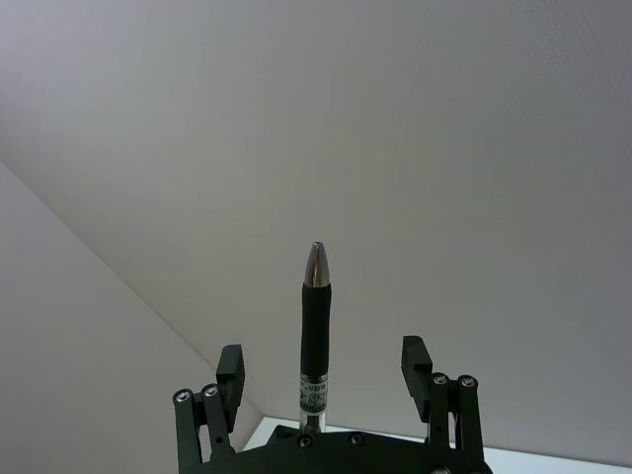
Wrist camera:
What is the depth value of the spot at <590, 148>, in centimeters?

Roughly 22.0 centimeters

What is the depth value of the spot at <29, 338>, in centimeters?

Roughly 51.1 centimeters

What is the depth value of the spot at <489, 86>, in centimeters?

Roughly 22.2 centimeters

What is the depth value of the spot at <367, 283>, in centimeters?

Roughly 38.6 centimeters

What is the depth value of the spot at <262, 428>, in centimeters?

Roughly 70.9 centimeters

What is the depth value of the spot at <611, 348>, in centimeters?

Roughly 31.3 centimeters

